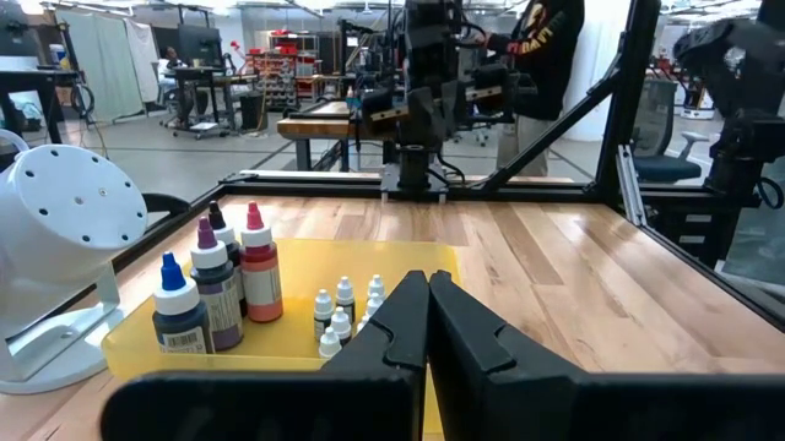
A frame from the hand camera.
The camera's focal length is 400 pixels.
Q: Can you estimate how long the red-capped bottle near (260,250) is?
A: 11.6 cm.
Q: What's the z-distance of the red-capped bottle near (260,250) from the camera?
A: 36.0 cm.
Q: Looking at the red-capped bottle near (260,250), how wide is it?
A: 3.3 cm.
